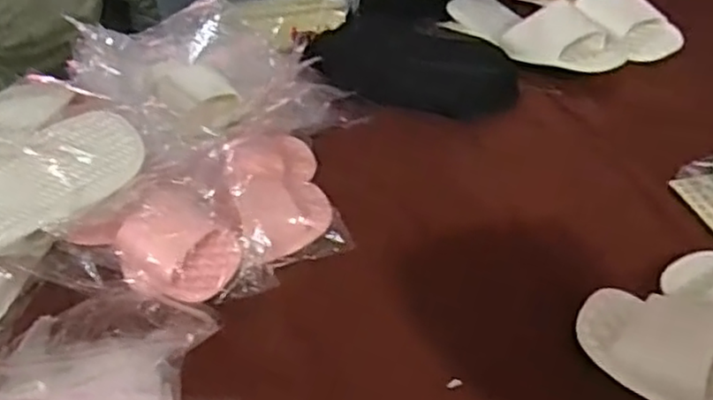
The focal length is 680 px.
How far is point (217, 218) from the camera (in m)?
0.684
